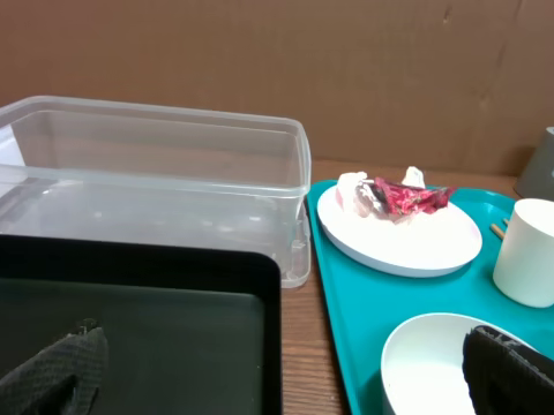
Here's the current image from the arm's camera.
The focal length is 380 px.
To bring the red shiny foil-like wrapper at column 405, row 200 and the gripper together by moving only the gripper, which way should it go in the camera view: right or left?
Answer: right
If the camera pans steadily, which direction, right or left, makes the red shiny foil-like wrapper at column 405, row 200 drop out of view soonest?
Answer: left
